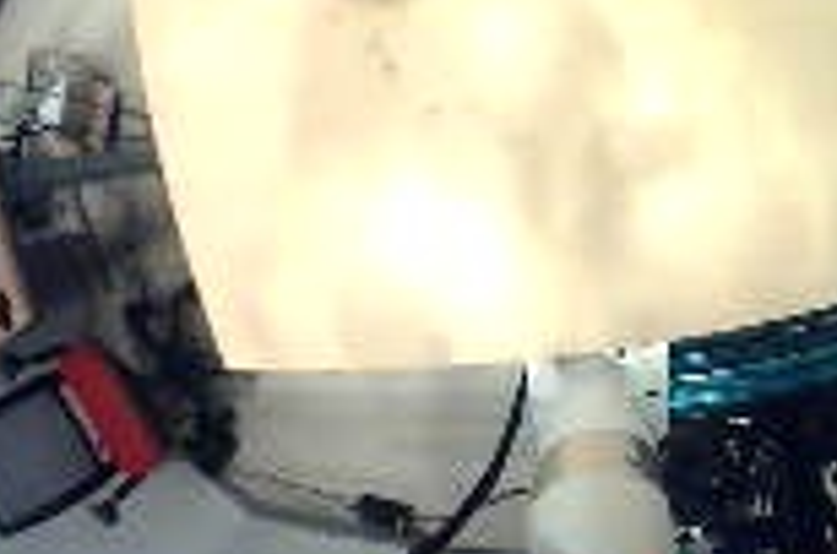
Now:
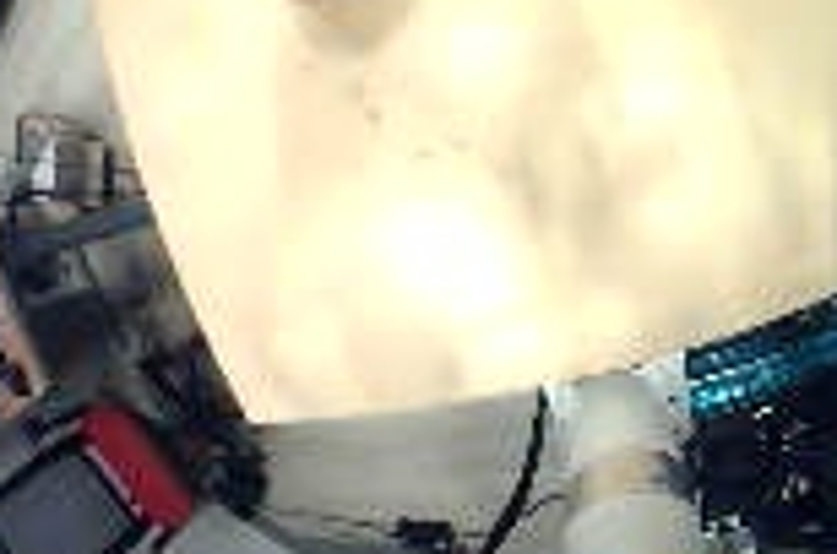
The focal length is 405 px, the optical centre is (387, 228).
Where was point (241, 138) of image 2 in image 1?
[257, 81]
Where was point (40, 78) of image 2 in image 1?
[58, 16]
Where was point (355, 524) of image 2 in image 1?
[318, 494]
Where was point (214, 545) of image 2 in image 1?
[177, 500]
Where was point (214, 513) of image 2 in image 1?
[180, 467]
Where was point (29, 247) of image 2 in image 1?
[28, 182]
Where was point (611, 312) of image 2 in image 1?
[605, 295]
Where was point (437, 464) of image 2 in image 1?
[407, 442]
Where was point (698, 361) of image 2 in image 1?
[681, 358]
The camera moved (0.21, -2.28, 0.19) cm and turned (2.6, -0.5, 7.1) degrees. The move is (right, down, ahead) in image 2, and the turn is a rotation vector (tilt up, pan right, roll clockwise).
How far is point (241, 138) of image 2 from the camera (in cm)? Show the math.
Match in image 1: (257, 81)
Lens distortion: too large to triangulate
Depth ≈ 38.5 cm
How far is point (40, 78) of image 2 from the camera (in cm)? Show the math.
Match in image 1: (58, 16)
Lens distortion: too large to triangulate
Depth ≈ 159.6 cm
